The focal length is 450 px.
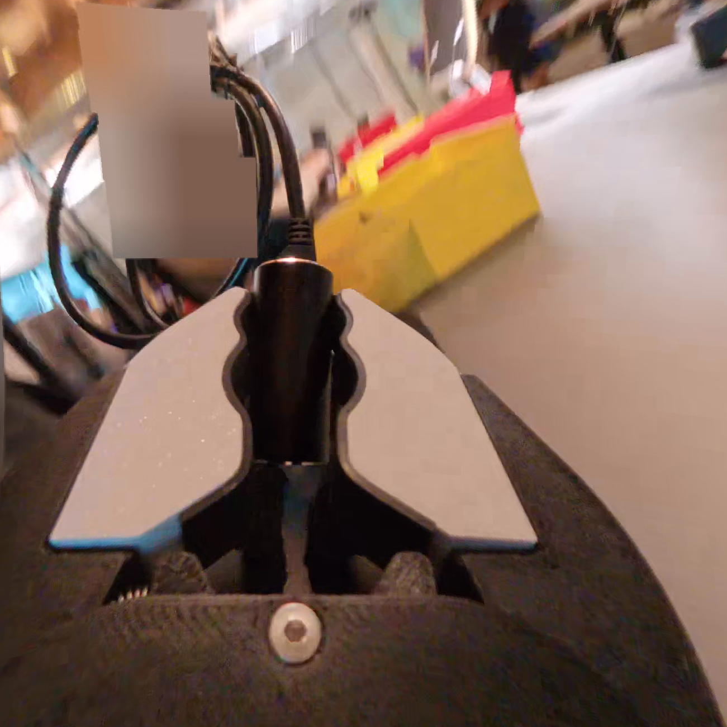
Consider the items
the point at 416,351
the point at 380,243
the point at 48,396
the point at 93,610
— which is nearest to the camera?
the point at 93,610

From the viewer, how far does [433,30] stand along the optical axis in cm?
116.0

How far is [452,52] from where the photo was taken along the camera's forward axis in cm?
107.8

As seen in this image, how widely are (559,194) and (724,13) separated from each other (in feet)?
0.906

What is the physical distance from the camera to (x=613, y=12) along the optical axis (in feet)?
7.663

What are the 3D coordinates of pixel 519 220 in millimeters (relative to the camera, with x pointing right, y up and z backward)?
(164, 159, -508)

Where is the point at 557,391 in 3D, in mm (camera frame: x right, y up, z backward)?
(109, -14, -285)

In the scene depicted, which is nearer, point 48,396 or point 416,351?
point 416,351

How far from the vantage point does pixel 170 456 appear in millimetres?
73

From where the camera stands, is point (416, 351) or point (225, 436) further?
point (416, 351)

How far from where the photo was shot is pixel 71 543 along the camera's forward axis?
5.9 centimetres

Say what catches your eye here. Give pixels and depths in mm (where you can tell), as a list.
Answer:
- black switch (290, 367): 119 mm
- table (658, 251): 343 mm
- yellow bin (443, 204): 470 mm
- black ethernet cord (295, 193)

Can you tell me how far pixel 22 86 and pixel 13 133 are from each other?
0.494m

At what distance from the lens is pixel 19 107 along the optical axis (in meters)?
4.025

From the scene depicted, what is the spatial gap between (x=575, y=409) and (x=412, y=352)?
0.196m

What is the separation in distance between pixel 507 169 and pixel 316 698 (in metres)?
0.510

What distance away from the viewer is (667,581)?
7.28 inches

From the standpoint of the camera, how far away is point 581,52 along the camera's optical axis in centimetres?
416.4
